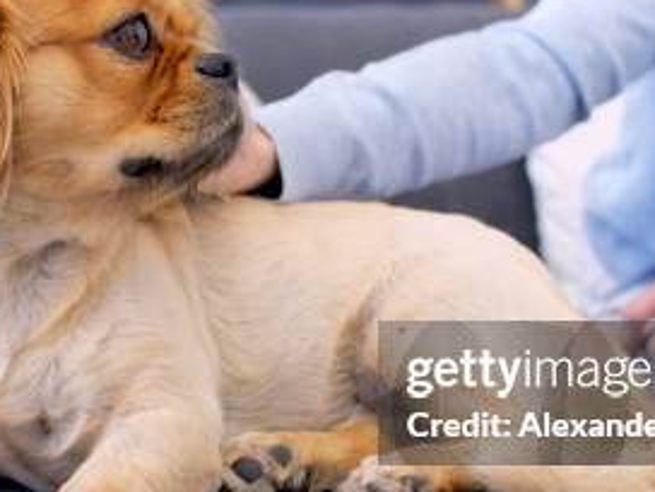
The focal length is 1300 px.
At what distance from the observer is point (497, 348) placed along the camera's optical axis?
1235 millimetres

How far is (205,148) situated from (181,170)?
0.10 ft

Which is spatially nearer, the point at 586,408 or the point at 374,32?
the point at 586,408

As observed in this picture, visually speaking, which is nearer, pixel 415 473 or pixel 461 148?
pixel 415 473

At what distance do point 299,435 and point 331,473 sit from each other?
0.05 meters

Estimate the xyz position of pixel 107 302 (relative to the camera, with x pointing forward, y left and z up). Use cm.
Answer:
(112, 19, -5)

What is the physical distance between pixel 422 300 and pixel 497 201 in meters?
1.05

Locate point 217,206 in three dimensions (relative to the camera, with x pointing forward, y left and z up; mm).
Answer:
(1345, 114, 41)

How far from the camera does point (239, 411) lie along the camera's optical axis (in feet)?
4.14

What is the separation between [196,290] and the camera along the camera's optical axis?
1260 millimetres

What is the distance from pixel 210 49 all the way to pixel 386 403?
0.39 meters

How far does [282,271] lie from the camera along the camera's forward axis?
1312 millimetres

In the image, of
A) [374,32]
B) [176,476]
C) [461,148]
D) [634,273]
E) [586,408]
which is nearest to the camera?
[176,476]

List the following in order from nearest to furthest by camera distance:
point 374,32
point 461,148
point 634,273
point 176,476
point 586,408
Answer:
point 176,476, point 586,408, point 461,148, point 634,273, point 374,32

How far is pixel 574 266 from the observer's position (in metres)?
2.22

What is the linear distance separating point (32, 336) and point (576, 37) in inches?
30.8

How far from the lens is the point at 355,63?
2.28 meters

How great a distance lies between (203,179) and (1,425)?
0.30m

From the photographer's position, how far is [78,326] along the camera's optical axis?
1098 millimetres

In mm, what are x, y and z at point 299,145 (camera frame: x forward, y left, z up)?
(1324, 28, 101)

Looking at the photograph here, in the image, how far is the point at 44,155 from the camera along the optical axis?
1.09 m

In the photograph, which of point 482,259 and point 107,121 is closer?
point 107,121

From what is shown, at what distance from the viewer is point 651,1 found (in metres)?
1.61
